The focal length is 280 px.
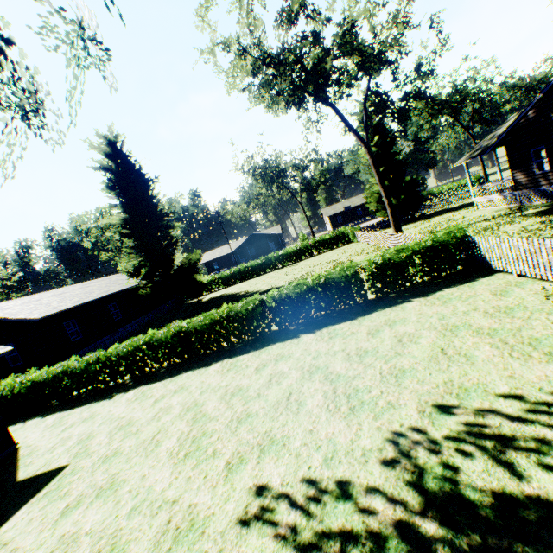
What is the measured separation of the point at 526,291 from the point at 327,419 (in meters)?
7.08

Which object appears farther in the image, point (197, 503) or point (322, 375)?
point (322, 375)

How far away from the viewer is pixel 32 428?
39.4ft

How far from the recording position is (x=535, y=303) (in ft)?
24.0

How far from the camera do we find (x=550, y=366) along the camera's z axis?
515cm

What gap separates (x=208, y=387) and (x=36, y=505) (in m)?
4.81

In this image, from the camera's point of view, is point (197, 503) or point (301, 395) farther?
point (301, 395)

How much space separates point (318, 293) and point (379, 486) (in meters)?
8.09

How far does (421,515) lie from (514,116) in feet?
104

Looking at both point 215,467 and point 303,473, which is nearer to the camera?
point 303,473

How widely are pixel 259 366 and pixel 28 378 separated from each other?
13082 millimetres

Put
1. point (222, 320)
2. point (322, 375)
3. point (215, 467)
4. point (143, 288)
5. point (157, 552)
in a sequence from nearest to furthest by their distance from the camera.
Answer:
point (157, 552)
point (215, 467)
point (322, 375)
point (222, 320)
point (143, 288)

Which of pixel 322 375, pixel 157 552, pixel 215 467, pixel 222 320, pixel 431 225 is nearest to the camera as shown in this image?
pixel 157 552

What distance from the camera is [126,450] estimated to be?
7602mm

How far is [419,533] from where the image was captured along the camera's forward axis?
11.2ft

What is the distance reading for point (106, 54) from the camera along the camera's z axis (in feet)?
34.9

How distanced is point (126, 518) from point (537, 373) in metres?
8.22

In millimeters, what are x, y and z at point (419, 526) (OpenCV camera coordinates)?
(1803, 3154, 3486)

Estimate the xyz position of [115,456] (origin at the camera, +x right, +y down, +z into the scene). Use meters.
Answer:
(-4.38, 4.90, 7.52)

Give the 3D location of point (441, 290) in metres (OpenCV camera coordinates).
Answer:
(6.20, 0.53, 10.37)

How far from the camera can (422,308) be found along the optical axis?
9484 millimetres

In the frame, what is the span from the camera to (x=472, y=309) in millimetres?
8211

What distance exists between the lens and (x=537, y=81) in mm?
62344
